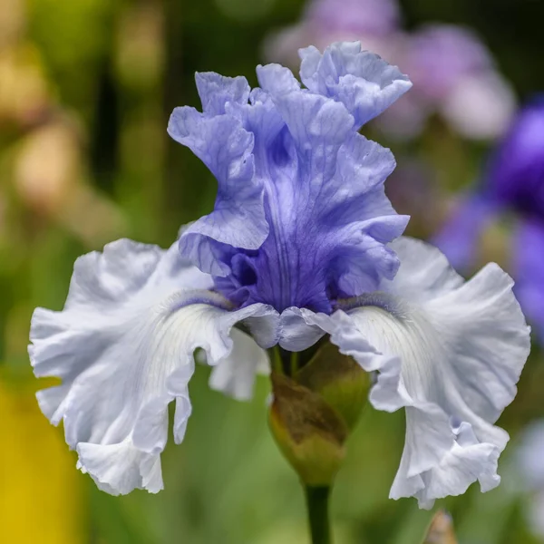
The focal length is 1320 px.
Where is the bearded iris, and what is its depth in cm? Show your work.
Pixel: (284, 289)
Edge pixels: (34, 315), (501, 271)
Span in the image = √((501 - 34)² + (315 - 271)²) = 469 px
True span ≈ 13.2 cm
Depth = focal length · true span / span in the image = 1320 · 13.2 / 469 = 37.2 cm
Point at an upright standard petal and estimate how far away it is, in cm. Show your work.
Pixel: (292, 188)
Edge pixels: (277, 64), (305, 306)
Span in the image = √((305 - 277)² + (306 - 64)²) = 244 px
True span ≈ 6.8 cm
Depth = focal length · true span / span in the image = 1320 · 6.8 / 244 = 36.8 cm
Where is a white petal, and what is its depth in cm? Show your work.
Pixel: (442, 367)
Edge pixels: (425, 244), (456, 494)
Span in the image = √((456 - 425)² + (494 - 244)²) = 252 px
True span ≈ 7.0 cm
Depth = focal length · true span / span in the image = 1320 · 7.0 / 252 = 36.7 cm
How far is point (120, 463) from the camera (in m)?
0.355
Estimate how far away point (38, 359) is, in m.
0.371
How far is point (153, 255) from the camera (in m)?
0.398
